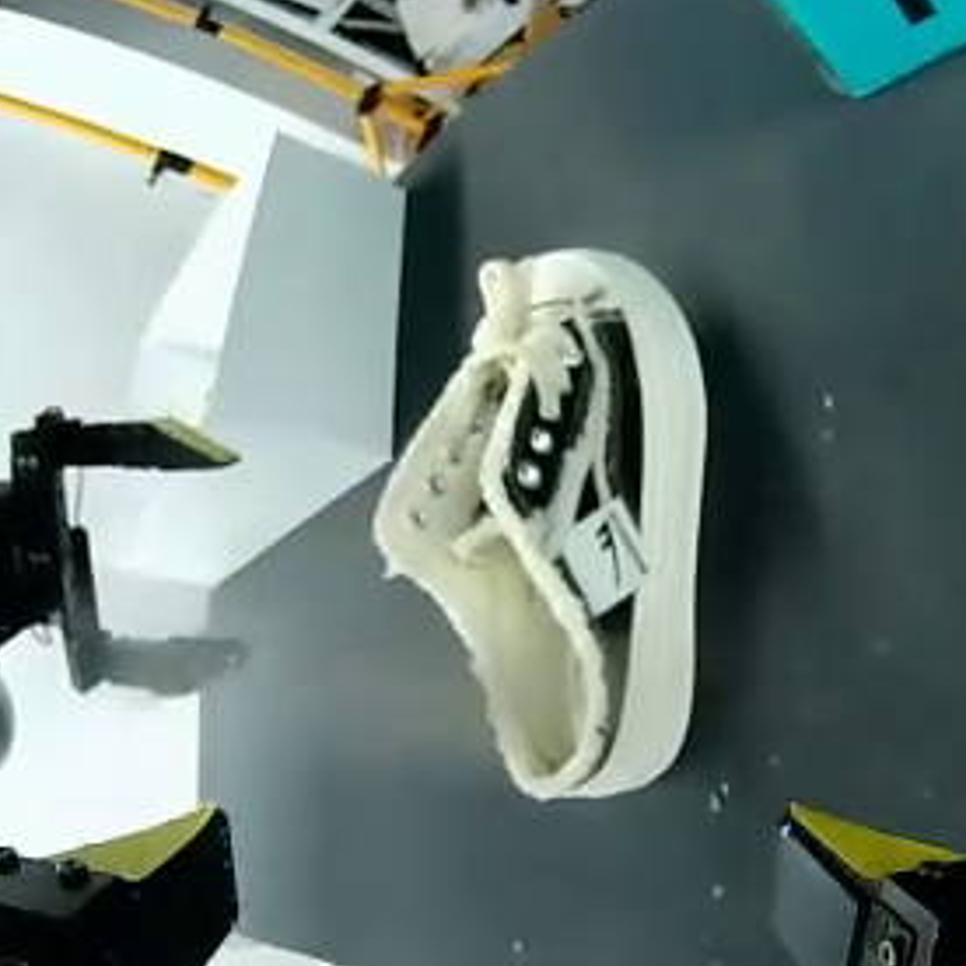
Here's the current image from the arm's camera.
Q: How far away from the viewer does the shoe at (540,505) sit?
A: 0.275 meters
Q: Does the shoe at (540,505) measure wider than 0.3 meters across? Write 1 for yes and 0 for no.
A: 0
